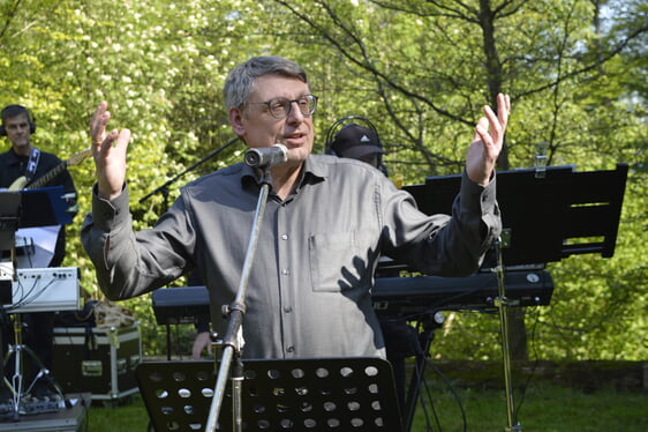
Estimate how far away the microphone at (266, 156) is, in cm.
239.6
